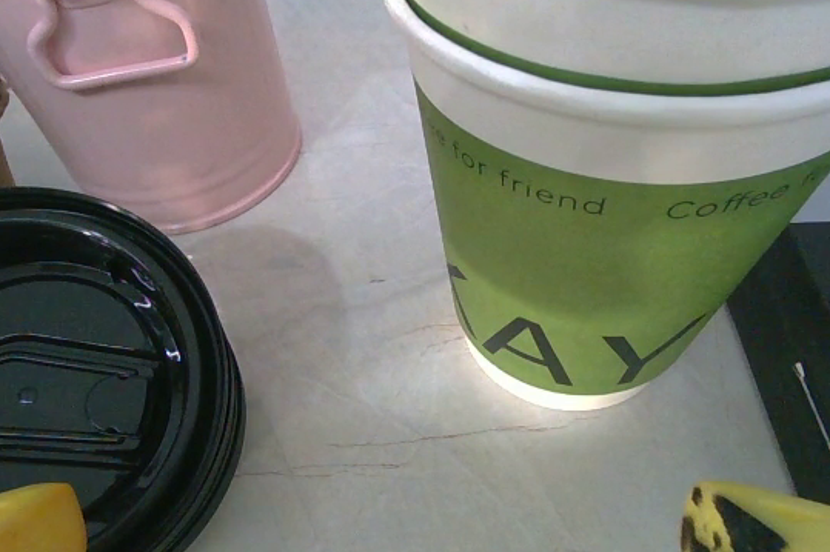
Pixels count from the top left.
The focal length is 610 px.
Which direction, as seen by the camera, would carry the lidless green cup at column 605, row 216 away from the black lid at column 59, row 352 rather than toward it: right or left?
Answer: right
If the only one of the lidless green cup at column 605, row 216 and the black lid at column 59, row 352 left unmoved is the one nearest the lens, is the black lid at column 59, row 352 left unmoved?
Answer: no
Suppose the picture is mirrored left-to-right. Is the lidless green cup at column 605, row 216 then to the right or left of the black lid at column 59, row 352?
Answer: left
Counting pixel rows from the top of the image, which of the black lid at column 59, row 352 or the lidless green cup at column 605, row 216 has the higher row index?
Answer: the black lid
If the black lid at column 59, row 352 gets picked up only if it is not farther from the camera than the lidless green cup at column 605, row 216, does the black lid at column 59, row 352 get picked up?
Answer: no
